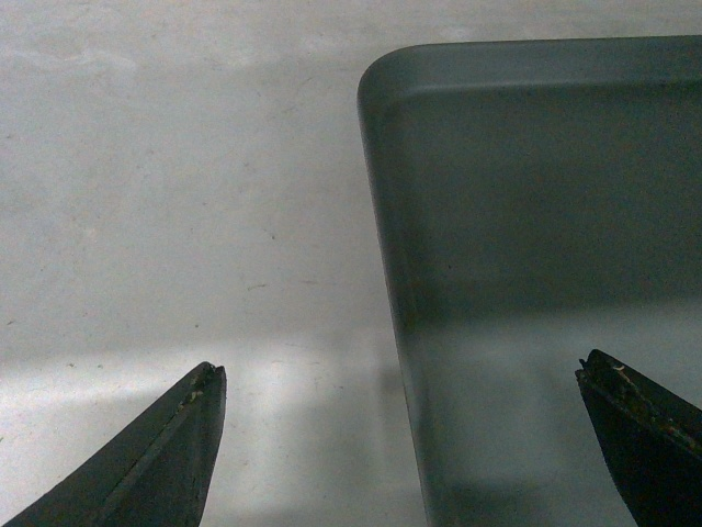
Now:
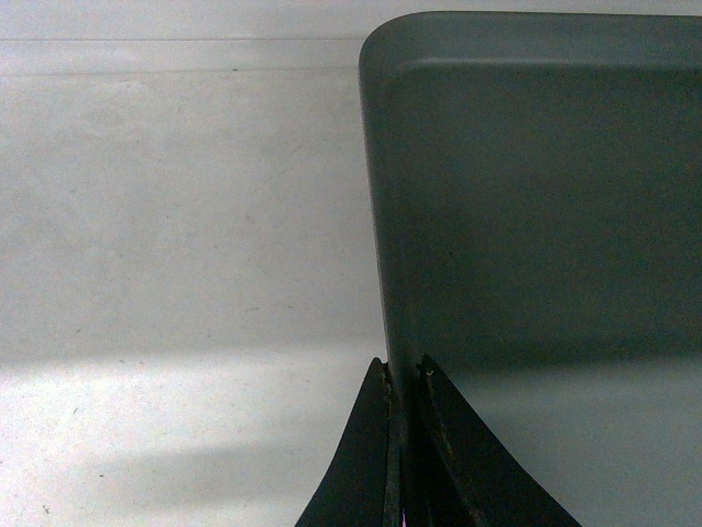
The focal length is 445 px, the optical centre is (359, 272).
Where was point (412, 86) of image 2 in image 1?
moved
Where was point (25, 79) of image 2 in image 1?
out of view
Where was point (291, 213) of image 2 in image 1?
[304, 159]
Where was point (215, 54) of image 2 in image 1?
out of view
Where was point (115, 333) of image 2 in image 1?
[63, 324]
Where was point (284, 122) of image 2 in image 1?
[289, 49]
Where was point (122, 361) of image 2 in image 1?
[72, 365]
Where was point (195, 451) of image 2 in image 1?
hidden
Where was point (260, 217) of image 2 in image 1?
[263, 165]
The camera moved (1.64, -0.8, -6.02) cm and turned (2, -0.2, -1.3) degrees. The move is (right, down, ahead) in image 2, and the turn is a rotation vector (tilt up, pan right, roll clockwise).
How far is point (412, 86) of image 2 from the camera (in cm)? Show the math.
Same point in image 1: it moved, so can't triangulate
Estimated depth: about 16.7 cm
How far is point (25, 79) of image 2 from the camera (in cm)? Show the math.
Same point in image 1: out of view, so can't triangulate
Estimated depth: about 29.8 cm
